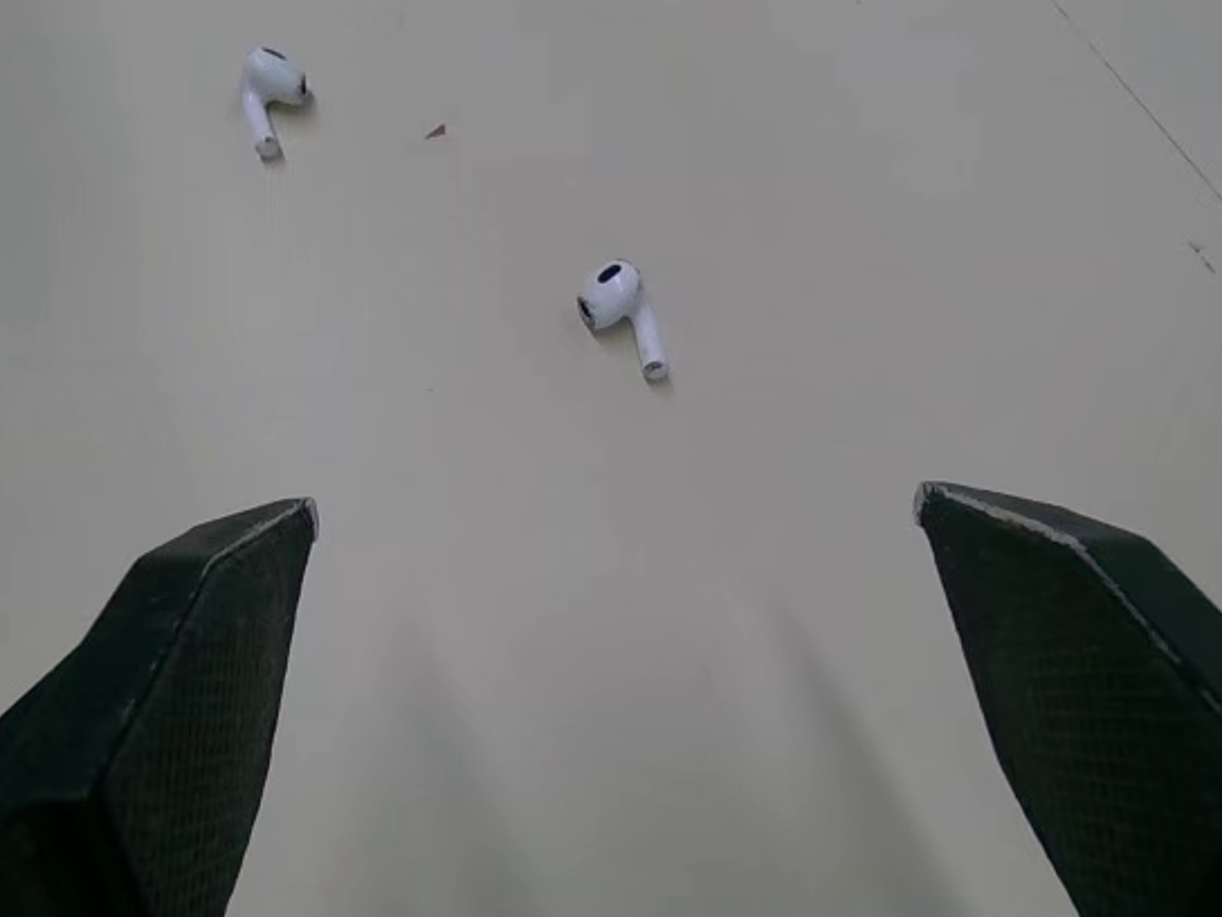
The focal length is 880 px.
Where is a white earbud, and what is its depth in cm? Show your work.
Location: (270, 79)
Opposite edges: (252, 131), (287, 58)
Span in pixels = √((287 − 252)² + (131 − 58)²) = 81 px
Real span ≈ 2.1 cm
Distance from the camera = focal length × real span / span in pixels = 880 × 2.1 / 81 = 22.8 cm
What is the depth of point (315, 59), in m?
0.243
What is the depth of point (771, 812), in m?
0.159
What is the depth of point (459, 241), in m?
0.219
